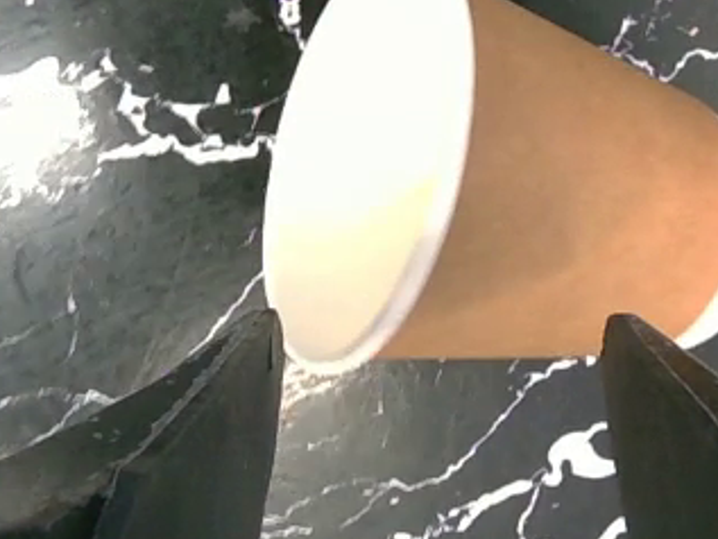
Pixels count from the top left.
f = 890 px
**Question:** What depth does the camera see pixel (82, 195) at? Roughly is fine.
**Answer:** 22 cm

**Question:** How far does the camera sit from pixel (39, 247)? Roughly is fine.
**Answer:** 22 cm

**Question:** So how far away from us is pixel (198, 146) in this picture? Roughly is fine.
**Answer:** 22 cm

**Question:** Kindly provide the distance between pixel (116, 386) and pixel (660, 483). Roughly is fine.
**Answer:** 16 cm

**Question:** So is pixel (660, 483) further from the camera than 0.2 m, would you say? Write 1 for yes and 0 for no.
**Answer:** 0

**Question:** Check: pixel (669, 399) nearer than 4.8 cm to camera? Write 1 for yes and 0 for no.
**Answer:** 0

